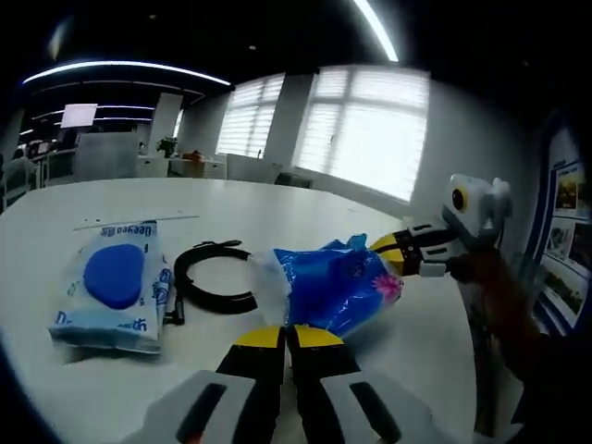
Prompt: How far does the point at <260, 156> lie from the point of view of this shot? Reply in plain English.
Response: The depth is 9.8 feet.

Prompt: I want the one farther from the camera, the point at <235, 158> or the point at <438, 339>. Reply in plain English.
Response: The point at <235, 158>.

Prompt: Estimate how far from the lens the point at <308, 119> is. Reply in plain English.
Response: About 7.8 feet.

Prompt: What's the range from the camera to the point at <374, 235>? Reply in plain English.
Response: The point at <374, 235> sits about 2.1 feet away.

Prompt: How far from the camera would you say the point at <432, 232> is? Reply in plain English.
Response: The depth is 0.6 feet.

